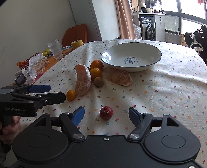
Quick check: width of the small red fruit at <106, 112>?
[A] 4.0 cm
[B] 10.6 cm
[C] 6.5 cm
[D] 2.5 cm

D

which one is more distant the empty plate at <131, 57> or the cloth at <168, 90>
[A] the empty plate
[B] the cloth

A

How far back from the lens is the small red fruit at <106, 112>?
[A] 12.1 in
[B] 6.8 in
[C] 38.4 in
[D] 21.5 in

B

